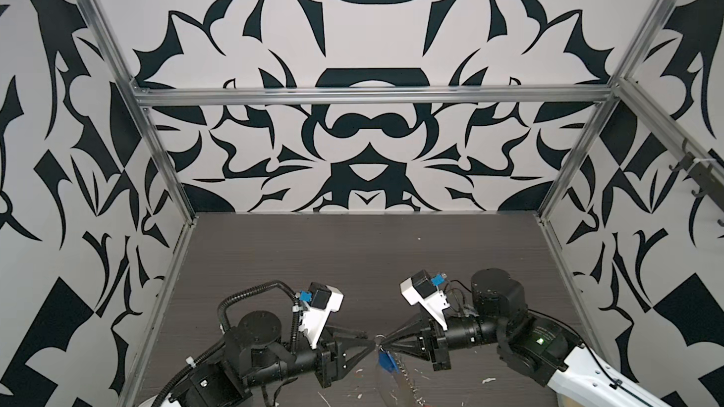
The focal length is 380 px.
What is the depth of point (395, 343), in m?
0.617
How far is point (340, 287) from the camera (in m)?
0.585
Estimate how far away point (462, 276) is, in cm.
56.3
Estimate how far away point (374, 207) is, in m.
1.257
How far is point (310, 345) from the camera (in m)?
0.561
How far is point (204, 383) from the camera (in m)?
0.498
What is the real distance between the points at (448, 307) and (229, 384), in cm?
34.2
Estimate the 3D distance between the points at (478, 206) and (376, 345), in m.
0.818
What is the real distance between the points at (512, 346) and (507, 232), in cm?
77.6
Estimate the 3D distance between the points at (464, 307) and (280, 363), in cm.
28.7
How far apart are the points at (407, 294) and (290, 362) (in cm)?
19.8
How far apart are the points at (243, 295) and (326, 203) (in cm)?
84.2
